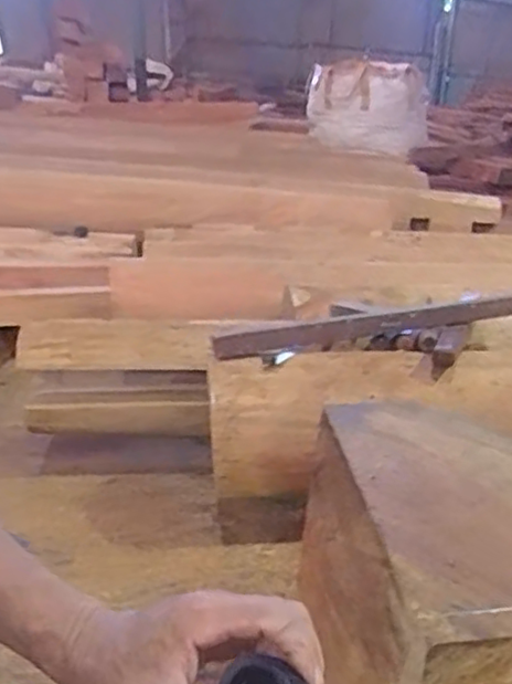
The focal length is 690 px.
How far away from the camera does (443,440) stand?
66.5 centimetres

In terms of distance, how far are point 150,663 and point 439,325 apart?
3.045 feet

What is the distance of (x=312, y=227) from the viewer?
7.485 feet

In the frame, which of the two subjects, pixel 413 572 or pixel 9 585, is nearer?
pixel 9 585

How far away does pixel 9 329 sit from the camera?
1.804 m

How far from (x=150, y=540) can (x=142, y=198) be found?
1640 millimetres

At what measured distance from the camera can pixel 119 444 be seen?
144.7 cm

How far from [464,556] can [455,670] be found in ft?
0.335

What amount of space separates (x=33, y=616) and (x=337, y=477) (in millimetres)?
342

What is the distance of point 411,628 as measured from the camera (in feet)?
1.368

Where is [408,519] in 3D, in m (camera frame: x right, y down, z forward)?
(0.123, 0.143, 0.526)

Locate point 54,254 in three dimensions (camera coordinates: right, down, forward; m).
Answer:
(-0.572, -0.230, 2.243)

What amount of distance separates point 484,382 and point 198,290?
80.7cm

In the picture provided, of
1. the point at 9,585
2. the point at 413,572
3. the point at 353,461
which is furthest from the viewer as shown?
the point at 353,461

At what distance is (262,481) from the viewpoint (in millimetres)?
1045

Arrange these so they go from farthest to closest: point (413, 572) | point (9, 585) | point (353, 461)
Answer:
point (353, 461) > point (413, 572) > point (9, 585)

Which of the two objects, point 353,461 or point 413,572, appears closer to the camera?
point 413,572

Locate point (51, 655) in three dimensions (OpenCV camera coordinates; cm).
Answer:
(-10.9, 17.0, 36.6)

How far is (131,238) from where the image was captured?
2301 millimetres

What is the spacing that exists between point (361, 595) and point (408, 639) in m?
0.118

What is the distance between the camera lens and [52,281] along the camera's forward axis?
6.549 ft

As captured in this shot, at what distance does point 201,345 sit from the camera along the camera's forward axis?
4.172ft
